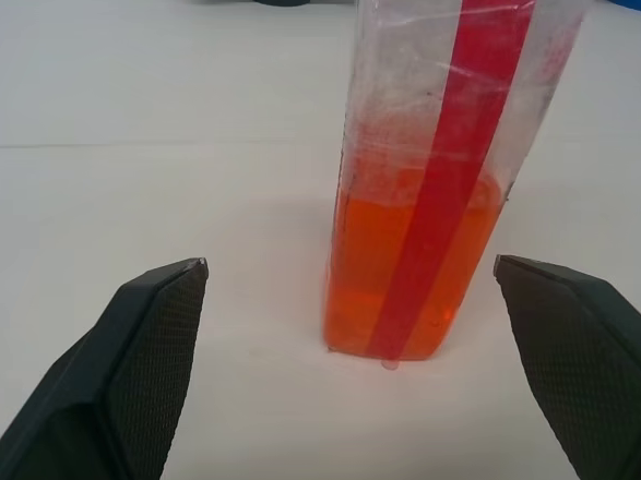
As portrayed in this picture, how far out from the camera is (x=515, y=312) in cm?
9.7

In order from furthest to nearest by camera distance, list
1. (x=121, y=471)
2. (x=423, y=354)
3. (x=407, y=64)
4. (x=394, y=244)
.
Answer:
(x=423, y=354) → (x=394, y=244) → (x=407, y=64) → (x=121, y=471)

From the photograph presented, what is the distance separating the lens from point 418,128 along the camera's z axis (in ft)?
0.318

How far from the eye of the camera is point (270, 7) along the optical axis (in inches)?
17.39

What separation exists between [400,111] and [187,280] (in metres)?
0.059

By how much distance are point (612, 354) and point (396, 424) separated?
80 mm

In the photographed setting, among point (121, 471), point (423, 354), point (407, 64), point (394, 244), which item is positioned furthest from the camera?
point (423, 354)

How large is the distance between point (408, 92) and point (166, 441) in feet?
0.274

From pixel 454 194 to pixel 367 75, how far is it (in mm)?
36

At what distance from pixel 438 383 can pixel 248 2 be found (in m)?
0.440

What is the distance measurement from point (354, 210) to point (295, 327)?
6.2 centimetres

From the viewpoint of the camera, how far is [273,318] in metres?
0.159

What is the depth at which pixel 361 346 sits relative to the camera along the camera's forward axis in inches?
5.77

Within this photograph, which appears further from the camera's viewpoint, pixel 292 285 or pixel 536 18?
pixel 292 285

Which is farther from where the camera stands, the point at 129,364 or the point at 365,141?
the point at 365,141

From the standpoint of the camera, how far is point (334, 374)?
0.475ft

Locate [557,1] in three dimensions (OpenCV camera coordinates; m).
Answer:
(0.045, -0.045, 0.080)

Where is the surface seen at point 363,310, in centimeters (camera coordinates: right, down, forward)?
(1.3, 2.2, 13.4)

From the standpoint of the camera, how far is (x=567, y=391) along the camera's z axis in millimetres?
75

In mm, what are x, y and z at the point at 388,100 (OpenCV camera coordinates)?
(15, -31, 95)

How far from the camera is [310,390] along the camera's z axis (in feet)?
0.459

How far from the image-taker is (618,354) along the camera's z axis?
6.4 cm

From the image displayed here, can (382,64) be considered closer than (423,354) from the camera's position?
Yes
